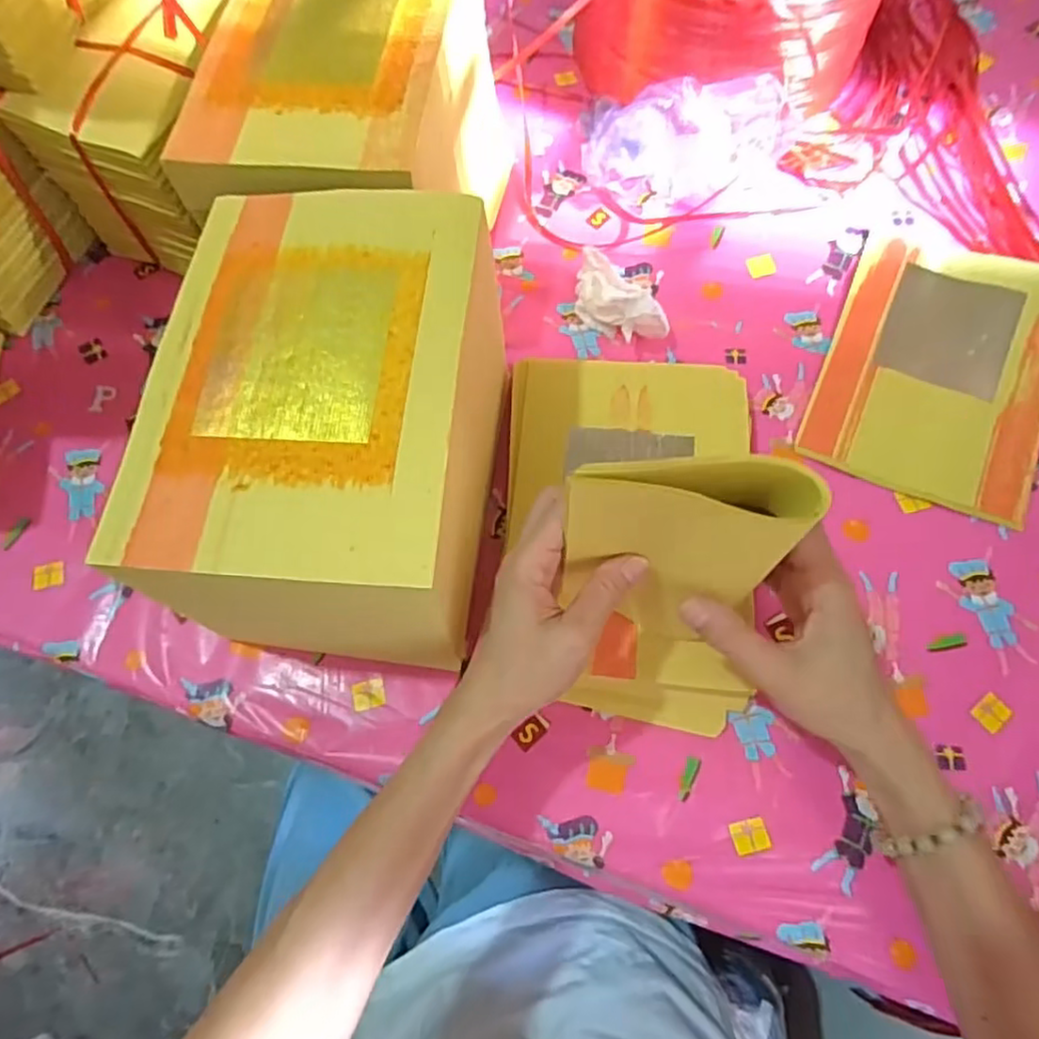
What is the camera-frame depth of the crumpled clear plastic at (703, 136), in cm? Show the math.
Edge pixels: (584, 174), (792, 107)
Real size across the line of sight ≈ 18.8 cm
Apparent size = √((792 − 584)² + (174 − 107)²) = 219 px
Focal length ≈ 670 px
Depth = focal length × real size / apparent size = 670 × 18.8 / 219 = 57.5 cm
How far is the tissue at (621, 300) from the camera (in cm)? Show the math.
Edge pixels: (577, 274), (667, 336)
Real size across the line of sight ≈ 8.7 cm
Apparent size = √((667 − 577)² + (336 − 274)²) = 109 px
Depth = focal length × real size / apparent size = 670 × 8.7 / 109 = 53.5 cm
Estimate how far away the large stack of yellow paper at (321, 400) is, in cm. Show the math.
Edge pixels: (295, 192), (295, 650)
Real size across the line of sight ≈ 27.4 cm
Apparent size = 650 − 192 = 458 px
Depth = focal length × real size / apparent size = 670 × 27.4 / 458 = 40.1 cm
